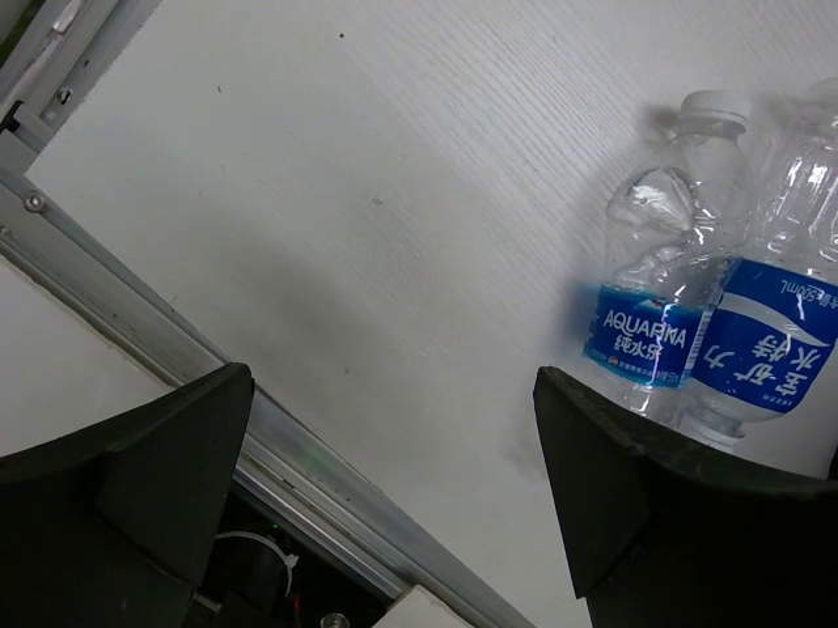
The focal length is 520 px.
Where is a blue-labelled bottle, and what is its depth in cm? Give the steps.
Location: (678, 212)
Edges: (608, 224), (727, 269)
Size in the image = √((727 − 608)² + (269 − 224)²) = 127 px
Actual size ≈ 6.7 cm
Depth = focal length × actual size ÷ size in the image = 520 × 6.7 ÷ 127 = 27.4 cm
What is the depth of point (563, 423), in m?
0.121
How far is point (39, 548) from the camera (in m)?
0.068
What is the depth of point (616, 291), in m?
0.271
